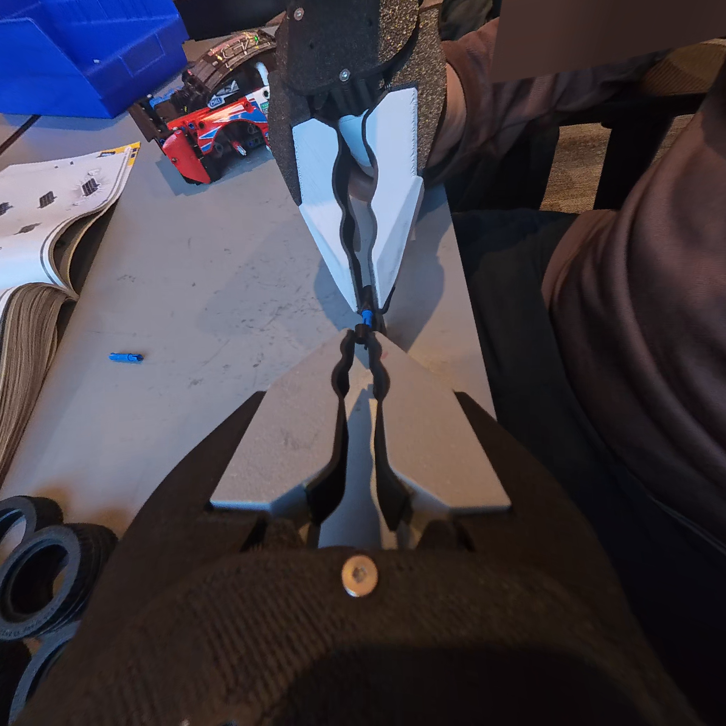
Compared with the blue bin near (78,51), pixel (577,174) is farther from the lens by 714mm.
Pixel (409,448) is at a depth of 76mm.
The loose blue pin near (125,357) appears at a camera distance of 214mm.
From the camera's viewpoint, the farther of pixel (110,130) and the grey table near (196,275) is pixel (110,130).
